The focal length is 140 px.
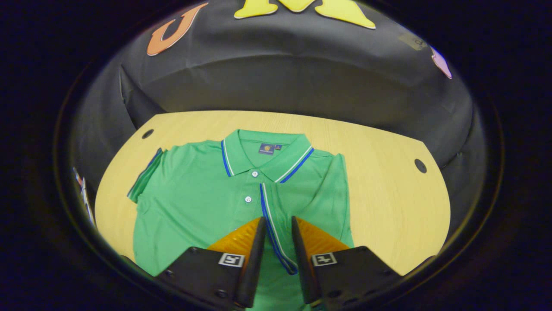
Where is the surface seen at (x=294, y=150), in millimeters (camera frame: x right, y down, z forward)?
(32, -19, 255)

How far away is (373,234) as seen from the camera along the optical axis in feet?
0.449

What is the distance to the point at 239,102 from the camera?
1.200ft

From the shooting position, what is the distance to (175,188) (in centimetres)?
19.3

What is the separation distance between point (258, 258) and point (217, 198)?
13.7 cm

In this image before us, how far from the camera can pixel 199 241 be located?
13.2 cm

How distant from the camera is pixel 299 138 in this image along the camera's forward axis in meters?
0.277

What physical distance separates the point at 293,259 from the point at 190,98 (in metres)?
0.528

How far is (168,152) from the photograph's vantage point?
0.247 m

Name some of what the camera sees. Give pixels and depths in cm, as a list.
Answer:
- collar [267,155]: 25.4 cm

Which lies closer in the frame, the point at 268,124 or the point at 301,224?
the point at 301,224

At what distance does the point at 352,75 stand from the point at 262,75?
0.740ft

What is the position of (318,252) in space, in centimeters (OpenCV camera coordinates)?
(3.0, 7.5, 7.4)

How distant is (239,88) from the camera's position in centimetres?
32.5

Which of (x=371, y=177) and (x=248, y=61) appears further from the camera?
(x=248, y=61)

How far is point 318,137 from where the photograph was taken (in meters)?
0.301

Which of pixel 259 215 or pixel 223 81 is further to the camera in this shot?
pixel 223 81

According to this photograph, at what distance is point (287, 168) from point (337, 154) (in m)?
0.107
